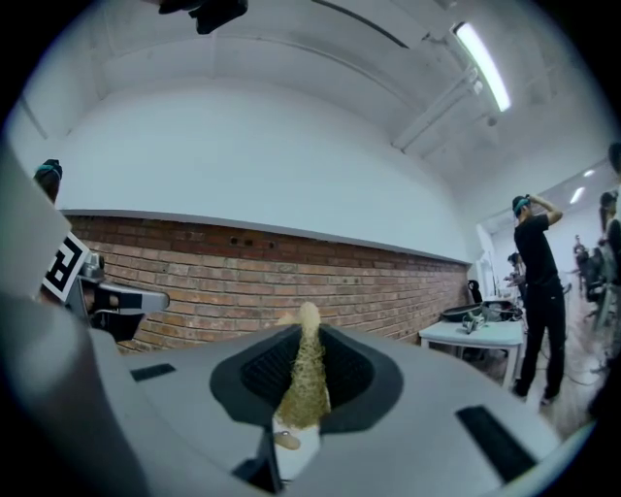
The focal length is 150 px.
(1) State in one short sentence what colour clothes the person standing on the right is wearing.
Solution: The person is wearing black clothes.
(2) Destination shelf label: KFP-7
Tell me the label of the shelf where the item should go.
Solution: Shelf KFP-7
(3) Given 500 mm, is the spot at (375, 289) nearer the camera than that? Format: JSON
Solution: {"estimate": false}
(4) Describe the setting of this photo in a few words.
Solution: Indoor room with white and brick walls
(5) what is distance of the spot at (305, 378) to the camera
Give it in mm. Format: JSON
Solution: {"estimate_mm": 83}
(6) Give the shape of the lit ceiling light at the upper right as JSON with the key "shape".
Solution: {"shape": "long narrow strip"}
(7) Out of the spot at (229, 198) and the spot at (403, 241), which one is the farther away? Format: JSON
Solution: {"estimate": "spot at (403, 241)"}
